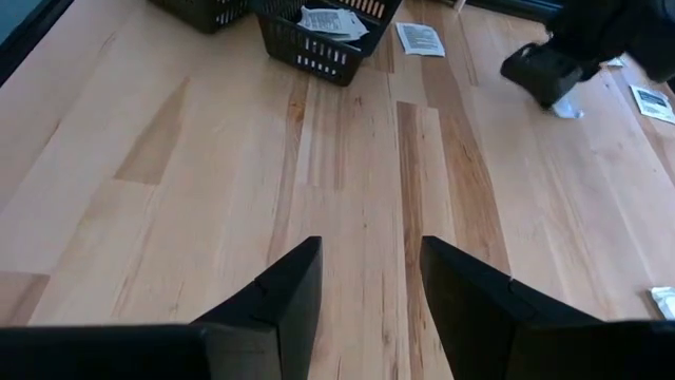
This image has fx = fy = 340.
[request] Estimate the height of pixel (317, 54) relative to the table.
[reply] around 3.0 cm
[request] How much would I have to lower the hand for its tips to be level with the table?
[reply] around 13.0 cm
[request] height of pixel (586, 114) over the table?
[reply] around 0.0 cm
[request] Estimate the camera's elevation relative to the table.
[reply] around 22.8 cm
